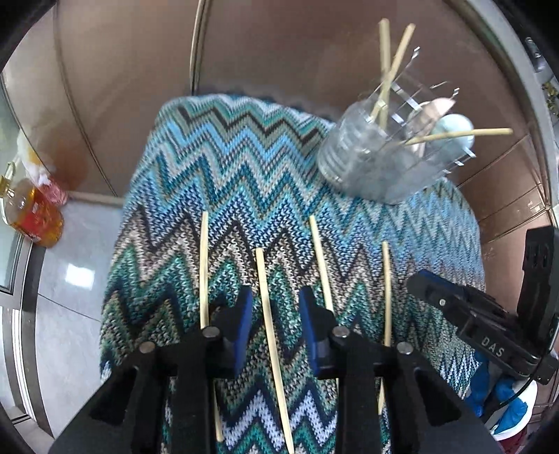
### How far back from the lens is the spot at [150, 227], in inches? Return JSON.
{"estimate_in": 5.9}

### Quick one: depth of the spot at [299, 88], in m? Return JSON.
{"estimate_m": 0.239}

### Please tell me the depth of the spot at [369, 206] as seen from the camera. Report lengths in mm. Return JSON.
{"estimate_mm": 239}

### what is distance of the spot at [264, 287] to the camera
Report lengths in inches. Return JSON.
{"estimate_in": 6.7}

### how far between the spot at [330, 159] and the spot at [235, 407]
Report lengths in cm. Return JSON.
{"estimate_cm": 24.5}

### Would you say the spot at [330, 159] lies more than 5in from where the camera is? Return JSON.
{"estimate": true}

